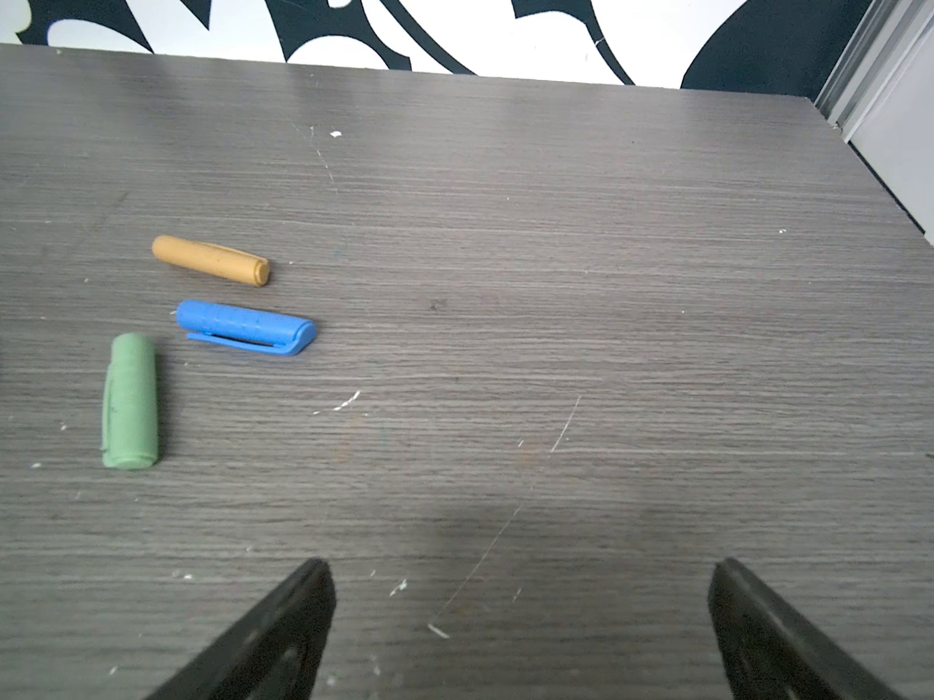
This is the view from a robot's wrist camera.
[INFO] L/R offset from the gripper to the pale green pen: 14.5 cm left
[INFO] the blue cap forward distance from tips along the approach axis: 9.8 cm
[INFO] hand lateral shift for the blue cap: 10.8 cm left
[INFO] up-down alignment to the blue cap, tool frame: 1.7 cm up
